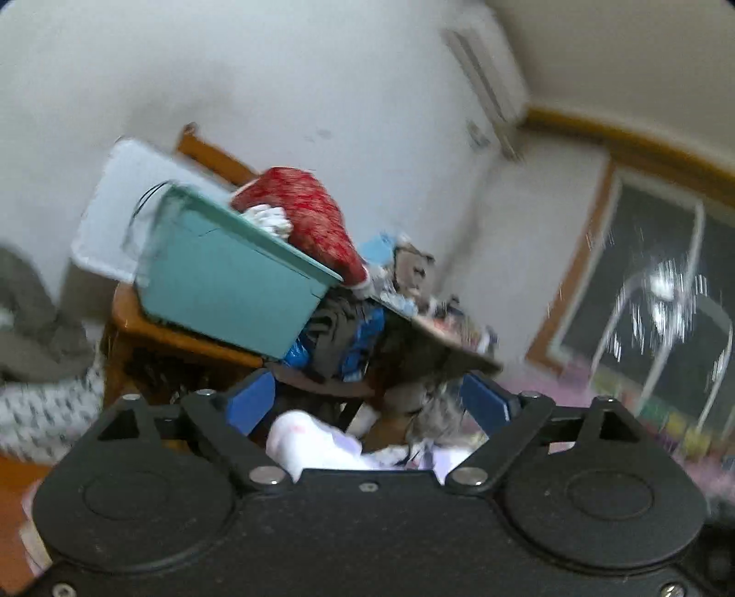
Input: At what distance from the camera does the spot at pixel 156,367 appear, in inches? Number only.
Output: 28.5
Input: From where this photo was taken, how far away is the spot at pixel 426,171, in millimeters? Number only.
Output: 1767
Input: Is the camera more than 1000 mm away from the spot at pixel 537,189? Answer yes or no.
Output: Yes
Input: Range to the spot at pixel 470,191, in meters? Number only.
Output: 2.129
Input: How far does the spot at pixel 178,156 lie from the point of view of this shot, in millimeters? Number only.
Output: 846
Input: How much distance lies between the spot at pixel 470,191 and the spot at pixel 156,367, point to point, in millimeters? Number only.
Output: 2041
